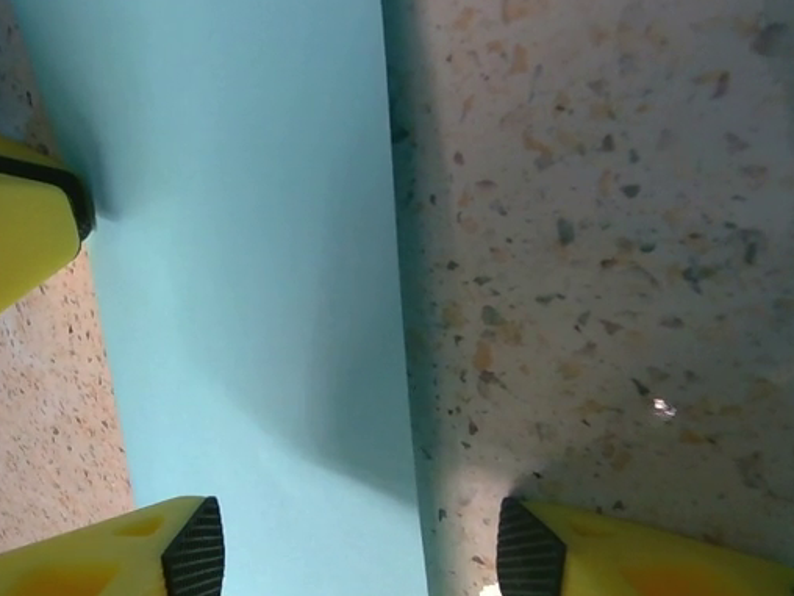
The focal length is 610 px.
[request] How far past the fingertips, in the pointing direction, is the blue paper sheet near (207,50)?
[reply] Still 4.2 centimetres.
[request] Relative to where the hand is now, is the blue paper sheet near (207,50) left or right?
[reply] Confirmed: left.
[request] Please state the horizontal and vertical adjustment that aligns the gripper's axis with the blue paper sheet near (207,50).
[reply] It's 2.6 centimetres to the left and 6.4 centimetres up in the gripper's frame.
